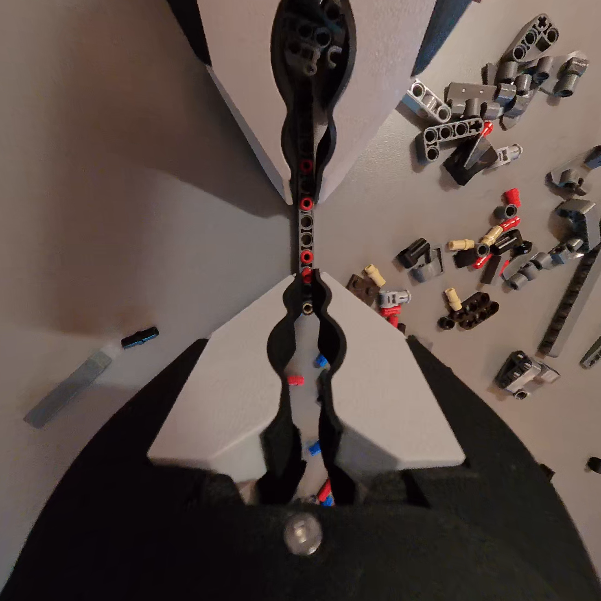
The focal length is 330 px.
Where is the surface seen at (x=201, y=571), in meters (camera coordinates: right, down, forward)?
(-0.014, 0.037, 0.045)

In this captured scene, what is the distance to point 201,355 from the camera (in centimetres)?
8.8

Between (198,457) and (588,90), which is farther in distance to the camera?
(588,90)

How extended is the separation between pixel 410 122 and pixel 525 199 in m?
0.077

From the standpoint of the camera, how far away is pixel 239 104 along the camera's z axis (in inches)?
4.21

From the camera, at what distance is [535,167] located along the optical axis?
17.2 centimetres

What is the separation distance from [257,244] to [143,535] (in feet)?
0.416

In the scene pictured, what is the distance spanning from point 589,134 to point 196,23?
0.200 meters

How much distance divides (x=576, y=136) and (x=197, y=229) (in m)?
0.202

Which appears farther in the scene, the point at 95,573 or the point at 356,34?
the point at 356,34

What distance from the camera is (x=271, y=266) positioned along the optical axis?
0.531 ft

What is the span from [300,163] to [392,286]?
0.252ft

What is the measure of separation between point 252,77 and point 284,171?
1.32 inches

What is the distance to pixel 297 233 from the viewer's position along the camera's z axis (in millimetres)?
160

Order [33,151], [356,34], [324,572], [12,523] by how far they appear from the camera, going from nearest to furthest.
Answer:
1. [324,572]
2. [356,34]
3. [33,151]
4. [12,523]

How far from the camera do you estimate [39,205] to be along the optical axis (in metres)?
0.142

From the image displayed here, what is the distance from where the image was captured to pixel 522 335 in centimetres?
19.2

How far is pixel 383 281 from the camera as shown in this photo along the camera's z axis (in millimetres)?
167

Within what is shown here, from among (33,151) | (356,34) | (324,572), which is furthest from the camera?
(33,151)

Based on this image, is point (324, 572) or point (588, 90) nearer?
point (324, 572)

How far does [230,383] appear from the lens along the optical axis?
8.0 centimetres

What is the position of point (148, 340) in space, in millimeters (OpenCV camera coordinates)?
(-73, 19, 160)

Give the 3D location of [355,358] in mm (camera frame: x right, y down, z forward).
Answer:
(15, 15, 87)
